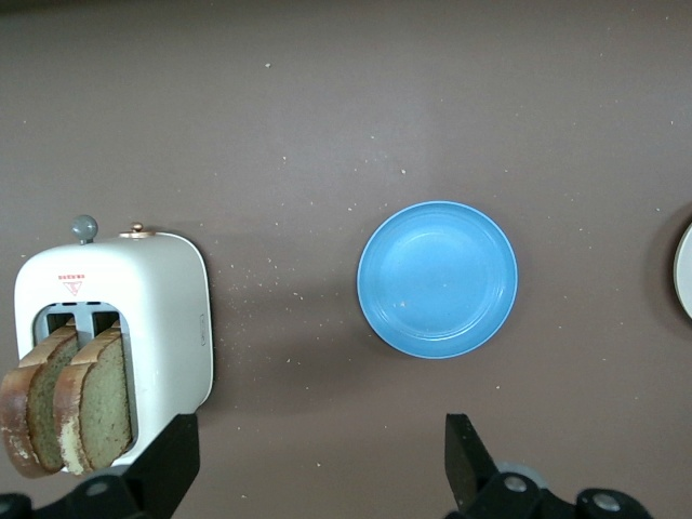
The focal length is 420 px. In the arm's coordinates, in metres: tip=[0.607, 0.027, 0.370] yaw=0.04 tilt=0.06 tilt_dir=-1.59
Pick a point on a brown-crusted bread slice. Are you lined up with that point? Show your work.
Brown-crusted bread slice: pixel (32, 448)
Where the gripper would land: (342, 268)
Gap right in the image ≈ -0.237 m
Gap up in the image ≈ -0.099 m
Image right, in the arm's axes = (cos(yaw), sin(yaw)) = (cos(0.04), sin(0.04)) = (0.999, 0.040)
Image up, in the arm's axes = (-sin(yaw), cos(yaw)) = (-0.040, 0.999)
Move = gap right · image right + gap up · image up = -0.237 · (0.999, 0.040) + (-0.099) · (-0.040, 0.999) = (-0.233, -0.108) m
Target = tip + move = (0.607, 0.027) + (-0.233, -0.108) = (0.374, -0.081) m
Length of the move = √((-0.233)² + (-0.108)²) = 0.257 m
Lined up (within 0.02 m)? 0.257 ≥ 0.02, so no
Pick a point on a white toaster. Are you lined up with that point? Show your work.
White toaster: pixel (143, 278)
Where the gripper would land: (342, 268)
Gap right in the image ≈ -0.180 m
Gap up in the image ≈ 0.019 m, after correcting for the viewing angle (in raw pixels, the point is below the landing spot)
Image right, in the arm's axes = (cos(yaw), sin(yaw)) = (cos(0.04), sin(0.04)) = (0.999, 0.040)
Image up, in the arm's axes = (-sin(yaw), cos(yaw)) = (-0.040, 0.999)
Move = gap right · image right + gap up · image up = -0.180 · (0.999, 0.040) + 0.019 · (-0.040, 0.999) = (-0.181, 0.012) m
Target = tip + move = (0.607, 0.027) + (-0.181, 0.012) = (0.426, 0.039) m
Length of the move = √((-0.181)² + 0.012²) = 0.181 m
Lined up (within 0.02 m)? 0.181 ≥ 0.02, so no
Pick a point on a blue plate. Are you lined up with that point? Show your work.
Blue plate: pixel (438, 276)
Where the gripper would land: (342, 268)
Gap right in the image ≈ 0.122 m
Gap up in the image ≈ -0.011 m
Image right, in the arm's axes = (cos(yaw), sin(yaw)) = (cos(0.04), sin(0.04)) = (0.999, 0.040)
Image up, in the arm's axes = (-sin(yaw), cos(yaw)) = (-0.040, 0.999)
Move = gap right · image right + gap up · image up = 0.122 · (0.999, 0.040) + (-0.011) · (-0.040, 0.999) = (0.122, -0.006) m
Target = tip + move = (0.607, 0.027) + (0.122, -0.006) = (0.729, 0.021) m
Length of the move = √(0.122² + (-0.006)²) = 0.122 m
Lined up (within 0.02 m)? 0.122 ≥ 0.02, so no
